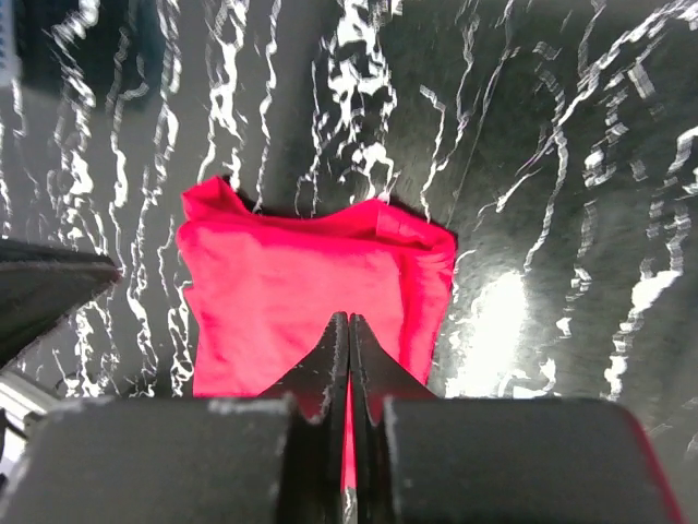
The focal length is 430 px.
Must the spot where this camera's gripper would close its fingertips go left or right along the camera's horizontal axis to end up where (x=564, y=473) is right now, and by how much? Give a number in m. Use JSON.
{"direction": "right", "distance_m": 0.017}

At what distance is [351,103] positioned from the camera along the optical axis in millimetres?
294

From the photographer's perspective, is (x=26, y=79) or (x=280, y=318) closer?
(x=280, y=318)

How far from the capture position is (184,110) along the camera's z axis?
0.349 meters

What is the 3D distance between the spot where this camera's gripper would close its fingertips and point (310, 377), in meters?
0.060

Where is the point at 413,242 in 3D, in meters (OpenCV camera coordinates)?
(0.041, -0.016, 0.288)

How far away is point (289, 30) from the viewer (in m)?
0.297

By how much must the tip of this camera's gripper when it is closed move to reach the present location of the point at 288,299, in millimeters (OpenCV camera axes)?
(-46, 5, 168)

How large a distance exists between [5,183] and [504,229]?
518 mm

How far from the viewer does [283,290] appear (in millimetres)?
316

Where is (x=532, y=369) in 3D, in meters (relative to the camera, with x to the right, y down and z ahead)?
(0.124, 0.071, 0.293)

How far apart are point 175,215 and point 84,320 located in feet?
0.649

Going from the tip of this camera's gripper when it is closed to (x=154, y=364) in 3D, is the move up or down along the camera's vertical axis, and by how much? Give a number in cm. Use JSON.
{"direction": "down", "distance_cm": 8.3}

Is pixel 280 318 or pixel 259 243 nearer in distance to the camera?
pixel 259 243

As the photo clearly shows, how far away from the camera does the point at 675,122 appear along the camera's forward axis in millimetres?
229

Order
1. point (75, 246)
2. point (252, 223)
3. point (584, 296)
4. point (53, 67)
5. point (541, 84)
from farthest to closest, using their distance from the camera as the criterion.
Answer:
point (75, 246) → point (53, 67) → point (252, 223) → point (584, 296) → point (541, 84)

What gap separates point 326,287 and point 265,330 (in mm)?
70

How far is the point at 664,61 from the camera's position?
0.224m

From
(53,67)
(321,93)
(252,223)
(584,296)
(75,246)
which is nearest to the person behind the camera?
(584,296)

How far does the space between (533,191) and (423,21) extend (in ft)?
0.413

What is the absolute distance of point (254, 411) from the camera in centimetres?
3.4

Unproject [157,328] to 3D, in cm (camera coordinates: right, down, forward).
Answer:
(-19.8, 6.2, 42.9)

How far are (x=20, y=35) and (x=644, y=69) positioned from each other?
0.510 metres

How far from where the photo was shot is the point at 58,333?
49.8cm

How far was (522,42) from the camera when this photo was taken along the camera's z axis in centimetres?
24.6

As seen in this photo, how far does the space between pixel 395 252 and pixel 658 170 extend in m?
0.156

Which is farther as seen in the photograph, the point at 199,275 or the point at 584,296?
the point at 199,275
